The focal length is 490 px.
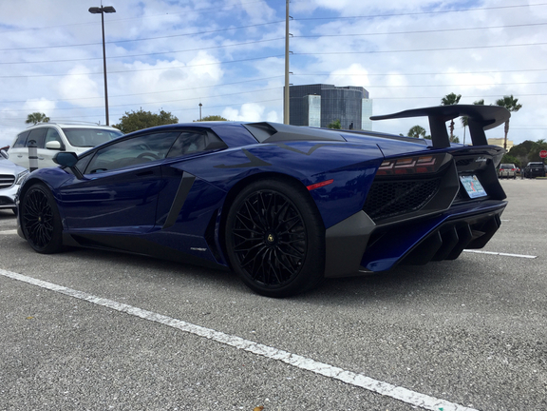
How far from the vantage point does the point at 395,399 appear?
1.83 m

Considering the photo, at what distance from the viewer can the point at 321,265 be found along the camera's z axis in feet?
9.50

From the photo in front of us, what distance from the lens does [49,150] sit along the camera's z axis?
10.4m

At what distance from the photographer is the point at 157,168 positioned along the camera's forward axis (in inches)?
144

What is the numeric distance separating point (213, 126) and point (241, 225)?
0.86 metres

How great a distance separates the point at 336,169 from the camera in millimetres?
2793

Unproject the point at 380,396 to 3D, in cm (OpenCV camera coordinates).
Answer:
(41, 72, 185)

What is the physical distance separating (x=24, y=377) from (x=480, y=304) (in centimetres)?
250

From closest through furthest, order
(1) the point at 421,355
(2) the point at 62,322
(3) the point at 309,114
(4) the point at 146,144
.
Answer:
1. (1) the point at 421,355
2. (2) the point at 62,322
3. (4) the point at 146,144
4. (3) the point at 309,114

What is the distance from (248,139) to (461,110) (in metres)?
1.38

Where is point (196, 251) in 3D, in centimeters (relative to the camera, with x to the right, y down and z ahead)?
(-55, 33, 344)

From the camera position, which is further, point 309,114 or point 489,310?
point 309,114

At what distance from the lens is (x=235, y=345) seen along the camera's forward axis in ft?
7.74

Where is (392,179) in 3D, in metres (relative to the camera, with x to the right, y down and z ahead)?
(0.69, -0.15, 2.82)

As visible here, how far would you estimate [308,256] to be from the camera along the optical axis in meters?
2.87

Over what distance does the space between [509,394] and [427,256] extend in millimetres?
1126

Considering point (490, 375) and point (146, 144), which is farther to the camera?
point (146, 144)

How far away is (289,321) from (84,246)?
8.08ft

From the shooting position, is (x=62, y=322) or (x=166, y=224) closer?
(x=62, y=322)

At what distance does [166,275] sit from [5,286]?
1.13m

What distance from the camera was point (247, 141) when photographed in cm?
335

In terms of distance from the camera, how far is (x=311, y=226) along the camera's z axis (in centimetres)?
285

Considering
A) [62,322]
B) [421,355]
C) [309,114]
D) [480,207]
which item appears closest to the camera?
[421,355]
